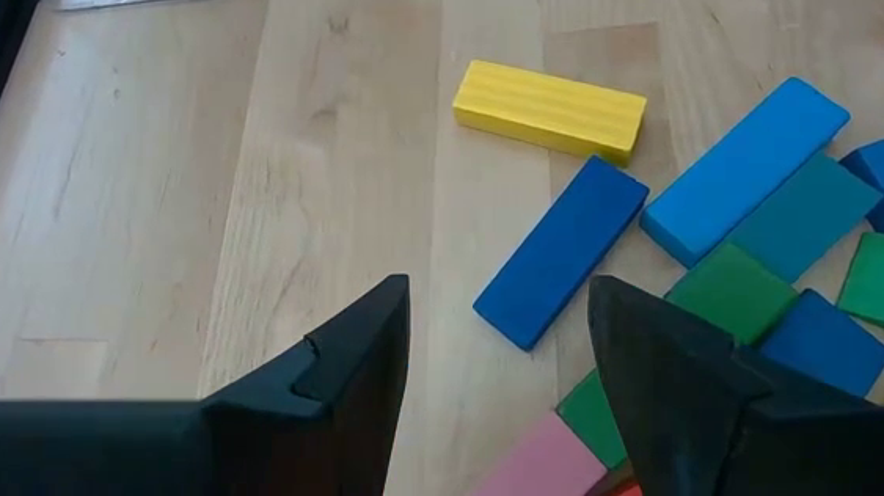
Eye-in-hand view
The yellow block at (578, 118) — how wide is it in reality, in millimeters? About 27 mm.
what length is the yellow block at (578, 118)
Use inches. About 2.8 in.
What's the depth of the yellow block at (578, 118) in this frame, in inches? About 7.6 in.
